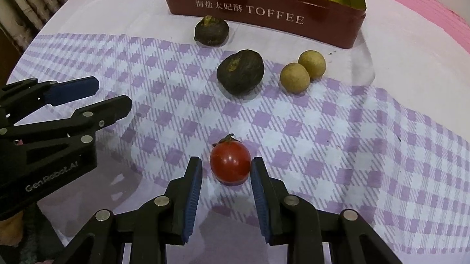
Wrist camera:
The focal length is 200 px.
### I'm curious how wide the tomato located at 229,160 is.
~2.6 cm

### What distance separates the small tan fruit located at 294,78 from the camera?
~14.6 cm

